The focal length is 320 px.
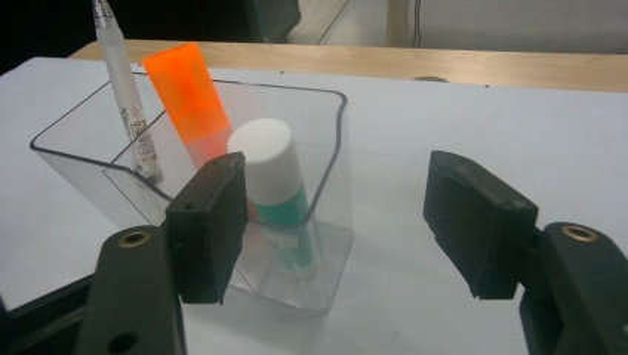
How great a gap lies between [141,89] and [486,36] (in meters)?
1.948

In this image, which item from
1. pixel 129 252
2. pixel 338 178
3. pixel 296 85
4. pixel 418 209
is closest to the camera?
pixel 129 252

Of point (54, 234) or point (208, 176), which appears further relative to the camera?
point (54, 234)

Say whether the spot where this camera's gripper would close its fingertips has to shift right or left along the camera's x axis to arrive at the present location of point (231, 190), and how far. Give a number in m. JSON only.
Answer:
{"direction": "left", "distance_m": 0.031}

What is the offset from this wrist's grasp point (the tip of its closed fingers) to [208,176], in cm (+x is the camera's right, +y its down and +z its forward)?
(-3.7, -0.7, -2.6)

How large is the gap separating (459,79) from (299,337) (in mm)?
300

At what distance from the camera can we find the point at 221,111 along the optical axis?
15.2cm

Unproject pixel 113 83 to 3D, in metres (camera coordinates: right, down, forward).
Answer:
(-0.102, -0.048, 0.163)

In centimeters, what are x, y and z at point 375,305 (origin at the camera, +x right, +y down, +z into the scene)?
(3.4, 7.0, 17.4)

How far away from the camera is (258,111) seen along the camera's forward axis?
157mm

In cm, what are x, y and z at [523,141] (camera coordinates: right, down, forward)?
(15.9, -2.7, 24.2)

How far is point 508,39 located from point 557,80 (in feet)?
5.411

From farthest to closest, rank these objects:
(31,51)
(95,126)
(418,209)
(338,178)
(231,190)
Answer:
1. (31,51)
2. (418,209)
3. (95,126)
4. (338,178)
5. (231,190)

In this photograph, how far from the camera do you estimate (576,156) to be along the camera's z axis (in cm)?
22.6

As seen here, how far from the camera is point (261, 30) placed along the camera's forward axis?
158.1 centimetres

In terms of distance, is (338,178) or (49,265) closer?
(338,178)

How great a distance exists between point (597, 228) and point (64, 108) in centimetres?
49.3

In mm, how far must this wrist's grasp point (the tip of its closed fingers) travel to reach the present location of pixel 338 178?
27

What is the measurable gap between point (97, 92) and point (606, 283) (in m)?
0.200

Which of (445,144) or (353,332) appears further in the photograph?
(445,144)

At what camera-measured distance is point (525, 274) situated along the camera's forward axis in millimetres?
72

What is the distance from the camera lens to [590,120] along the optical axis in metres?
0.247

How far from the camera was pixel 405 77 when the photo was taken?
35.2 cm

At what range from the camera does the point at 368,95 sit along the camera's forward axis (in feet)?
1.000

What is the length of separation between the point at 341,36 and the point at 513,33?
912mm

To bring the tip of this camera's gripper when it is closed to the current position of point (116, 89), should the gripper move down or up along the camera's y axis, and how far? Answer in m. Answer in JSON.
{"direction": "up", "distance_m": 0.052}

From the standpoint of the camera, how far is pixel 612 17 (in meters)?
1.667
